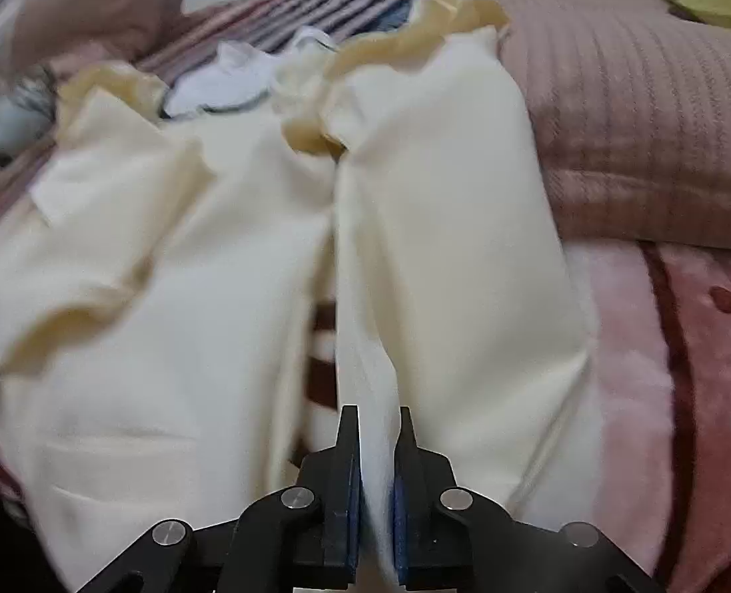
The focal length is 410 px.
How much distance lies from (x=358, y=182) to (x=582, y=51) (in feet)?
0.420

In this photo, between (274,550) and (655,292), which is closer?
(274,550)

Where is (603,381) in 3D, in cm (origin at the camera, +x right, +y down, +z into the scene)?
(8.3, 2.9, 12.3)

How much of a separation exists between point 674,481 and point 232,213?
0.233m

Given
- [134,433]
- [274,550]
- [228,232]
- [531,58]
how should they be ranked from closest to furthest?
[274,550] → [134,433] → [531,58] → [228,232]

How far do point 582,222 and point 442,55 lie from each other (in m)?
0.126

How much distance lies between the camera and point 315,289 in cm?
17.4

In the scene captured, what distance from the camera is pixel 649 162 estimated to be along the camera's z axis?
0.139 metres

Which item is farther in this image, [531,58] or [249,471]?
[531,58]

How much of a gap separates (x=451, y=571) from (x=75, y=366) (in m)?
0.191

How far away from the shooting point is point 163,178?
23.1 centimetres

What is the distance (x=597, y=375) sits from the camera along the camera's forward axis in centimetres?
12.5

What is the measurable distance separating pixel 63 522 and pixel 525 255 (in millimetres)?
224

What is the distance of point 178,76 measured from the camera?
0.537 meters

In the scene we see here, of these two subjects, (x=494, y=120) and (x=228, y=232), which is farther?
(x=228, y=232)

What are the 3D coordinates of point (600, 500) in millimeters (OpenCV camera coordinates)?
(74, 63, 101)

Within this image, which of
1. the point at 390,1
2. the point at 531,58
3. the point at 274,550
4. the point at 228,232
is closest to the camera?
the point at 274,550

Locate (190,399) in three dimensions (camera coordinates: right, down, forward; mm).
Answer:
(-66, 38, 142)

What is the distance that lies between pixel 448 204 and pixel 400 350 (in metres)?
0.058

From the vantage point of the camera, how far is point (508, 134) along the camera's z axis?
0.151 meters

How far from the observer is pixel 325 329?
0.165 metres

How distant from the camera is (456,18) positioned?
224 mm

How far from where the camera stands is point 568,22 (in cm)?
16.7
